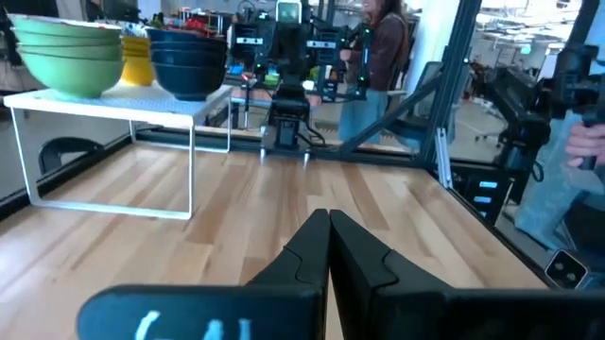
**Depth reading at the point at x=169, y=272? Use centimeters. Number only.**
34.8

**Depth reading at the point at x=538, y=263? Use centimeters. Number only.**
44.1

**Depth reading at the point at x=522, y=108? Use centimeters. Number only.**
75.4

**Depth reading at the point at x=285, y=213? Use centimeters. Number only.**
50.3

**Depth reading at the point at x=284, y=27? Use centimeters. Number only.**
48.6

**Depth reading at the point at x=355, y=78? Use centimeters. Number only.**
189.5

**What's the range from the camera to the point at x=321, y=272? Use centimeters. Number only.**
6.3

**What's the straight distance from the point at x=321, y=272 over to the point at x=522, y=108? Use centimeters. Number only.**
89.5

